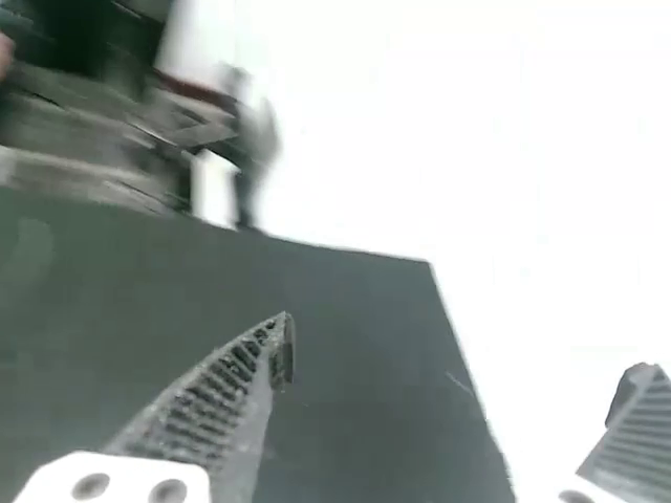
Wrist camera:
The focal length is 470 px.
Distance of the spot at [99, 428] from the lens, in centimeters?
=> Roughly 35 cm
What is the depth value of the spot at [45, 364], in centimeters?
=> Roughly 36 cm
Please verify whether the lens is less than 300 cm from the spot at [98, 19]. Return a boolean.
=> True
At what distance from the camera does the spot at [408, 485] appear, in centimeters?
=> Roughly 41 cm
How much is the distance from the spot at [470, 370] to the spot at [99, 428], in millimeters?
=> Roughly 365 mm
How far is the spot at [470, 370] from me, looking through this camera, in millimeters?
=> Roughly 521 mm
